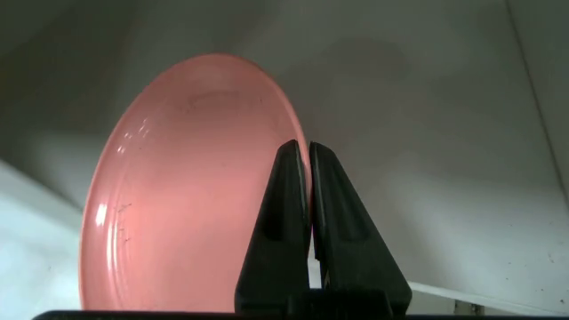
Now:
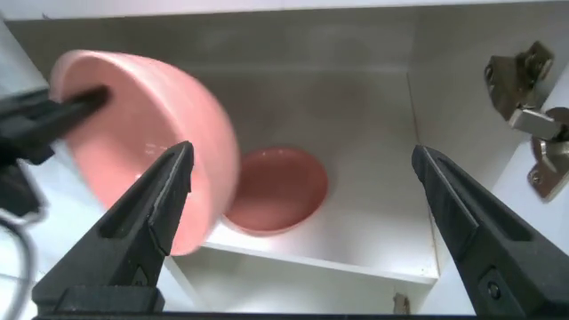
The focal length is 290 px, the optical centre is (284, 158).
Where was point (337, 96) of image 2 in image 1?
out of view
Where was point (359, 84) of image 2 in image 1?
out of view
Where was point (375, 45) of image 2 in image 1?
out of view
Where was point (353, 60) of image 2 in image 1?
out of view
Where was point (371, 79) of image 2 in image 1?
out of view
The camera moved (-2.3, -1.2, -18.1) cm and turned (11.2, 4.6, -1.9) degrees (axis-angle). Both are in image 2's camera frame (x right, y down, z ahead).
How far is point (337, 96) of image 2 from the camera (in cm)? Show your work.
Same point in image 1: out of view, so can't triangulate
Depth ~ 66.2 cm
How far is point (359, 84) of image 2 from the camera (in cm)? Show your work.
Same point in image 1: out of view, so can't triangulate
Depth ~ 67.6 cm
